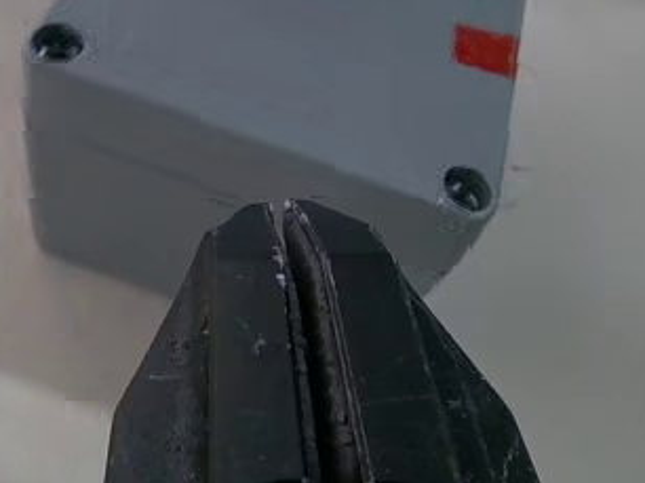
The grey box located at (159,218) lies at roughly 13.6 centimeters from the camera.
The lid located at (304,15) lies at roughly 12.7 centimeters from the camera.
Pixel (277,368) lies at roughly 6.7 centimeters from the camera.
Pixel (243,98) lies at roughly 11.8 centimeters from the camera.
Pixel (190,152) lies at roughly 12.0 centimeters from the camera.
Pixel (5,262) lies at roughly 15.6 centimeters from the camera.
